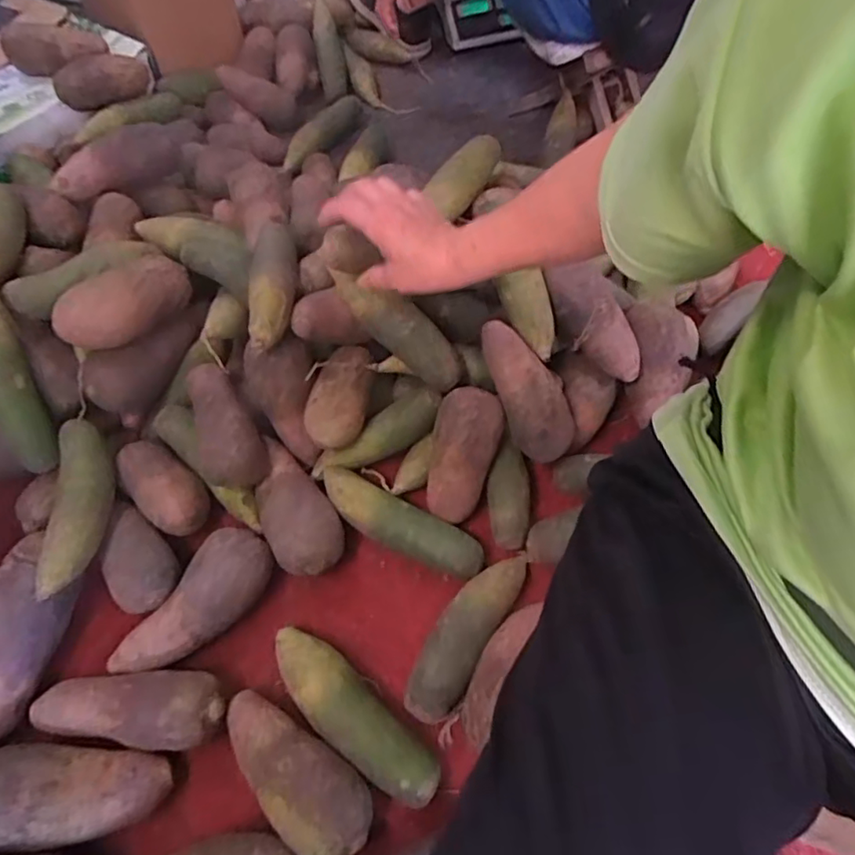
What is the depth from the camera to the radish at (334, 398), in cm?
69.3
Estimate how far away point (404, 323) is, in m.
0.625
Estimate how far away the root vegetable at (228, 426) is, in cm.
67.4
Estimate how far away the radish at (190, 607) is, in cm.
61.8
